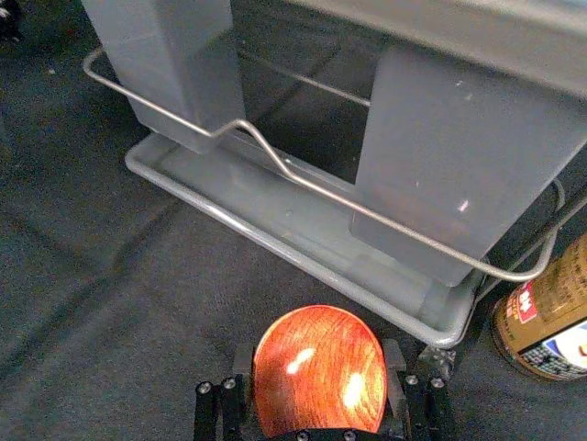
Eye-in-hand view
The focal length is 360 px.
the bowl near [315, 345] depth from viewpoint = 6 inches
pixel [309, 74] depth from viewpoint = 13 inches
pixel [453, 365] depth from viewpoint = 7 inches
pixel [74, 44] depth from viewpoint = 13 inches
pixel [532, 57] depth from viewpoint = 3 inches
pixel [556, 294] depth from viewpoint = 6 inches
